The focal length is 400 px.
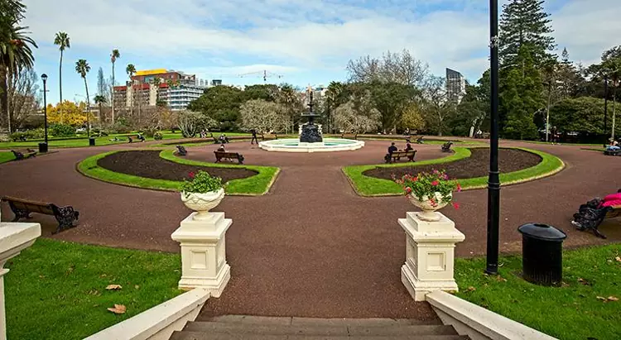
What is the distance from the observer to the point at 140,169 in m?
18.1

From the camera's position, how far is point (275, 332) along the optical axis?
4.15 m

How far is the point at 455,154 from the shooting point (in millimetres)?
21953

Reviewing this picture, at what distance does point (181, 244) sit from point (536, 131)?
4549 centimetres

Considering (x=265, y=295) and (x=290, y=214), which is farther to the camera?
(x=290, y=214)

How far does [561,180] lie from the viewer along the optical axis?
48.3 feet

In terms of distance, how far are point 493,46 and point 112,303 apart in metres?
6.12

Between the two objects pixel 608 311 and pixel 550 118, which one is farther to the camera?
pixel 550 118

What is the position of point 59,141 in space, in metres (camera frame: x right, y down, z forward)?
(-26.90, -3.10, 42.34)

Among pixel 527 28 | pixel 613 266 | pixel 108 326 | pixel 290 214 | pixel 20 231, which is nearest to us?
pixel 20 231

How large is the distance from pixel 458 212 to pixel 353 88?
148ft

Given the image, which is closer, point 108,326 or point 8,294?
point 108,326

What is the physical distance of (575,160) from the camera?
20.6 metres

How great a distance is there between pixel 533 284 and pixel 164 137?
46.4 m

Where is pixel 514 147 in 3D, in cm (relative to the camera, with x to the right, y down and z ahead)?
(1342, -147, 2600)

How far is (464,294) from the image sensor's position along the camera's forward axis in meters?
5.09

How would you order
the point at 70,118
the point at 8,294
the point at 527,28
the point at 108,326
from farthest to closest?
the point at 70,118, the point at 527,28, the point at 8,294, the point at 108,326

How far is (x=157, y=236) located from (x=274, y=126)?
44.8 m

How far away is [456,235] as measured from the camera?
4.90 meters

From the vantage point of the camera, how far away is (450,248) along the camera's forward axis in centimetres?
504

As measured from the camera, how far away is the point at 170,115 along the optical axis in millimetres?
67750

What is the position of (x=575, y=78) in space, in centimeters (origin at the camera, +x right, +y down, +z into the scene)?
(3539, -1226, 5275)

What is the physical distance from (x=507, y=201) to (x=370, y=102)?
41169 millimetres
